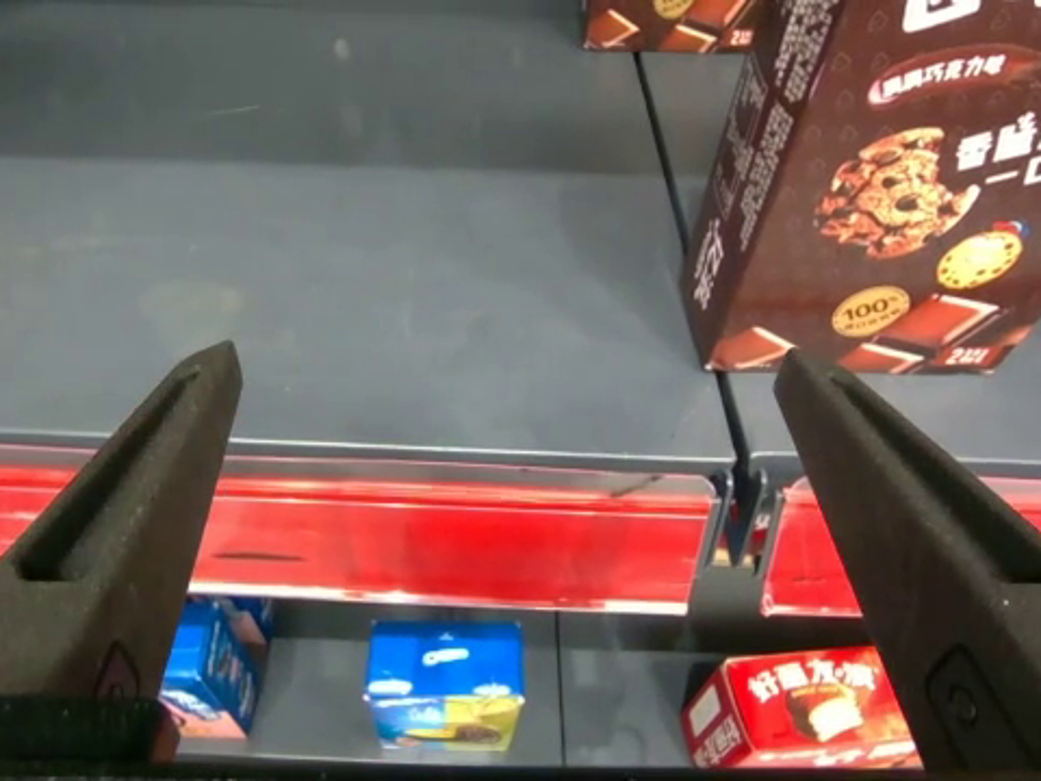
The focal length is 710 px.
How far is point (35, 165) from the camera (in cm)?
29.1
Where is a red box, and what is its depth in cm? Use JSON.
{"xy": [792, 717], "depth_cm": 43.4}
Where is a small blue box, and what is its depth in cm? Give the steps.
Location: (447, 684)
Edge pixels: (365, 686), (523, 686)
Apparent size = 523 − 365 = 158 px
Physical size ≈ 9.8 cm
Distance = focal length × physical size / apparent size = 710 × 9.8 / 158 = 44.0 cm
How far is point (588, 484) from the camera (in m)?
0.196
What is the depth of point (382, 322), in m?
0.235
